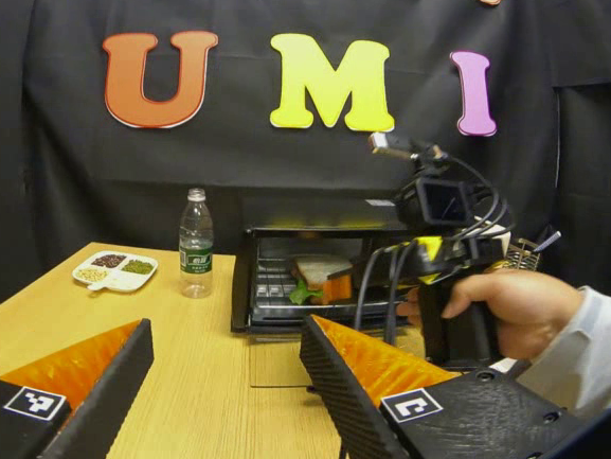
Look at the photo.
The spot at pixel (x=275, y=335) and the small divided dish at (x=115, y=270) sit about 13 inches from each other.
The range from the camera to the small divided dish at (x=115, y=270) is 22 inches.
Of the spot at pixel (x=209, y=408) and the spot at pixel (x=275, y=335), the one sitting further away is the spot at pixel (x=275, y=335).
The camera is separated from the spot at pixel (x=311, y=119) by 30 inches.
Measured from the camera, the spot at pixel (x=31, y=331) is 13 inches away.
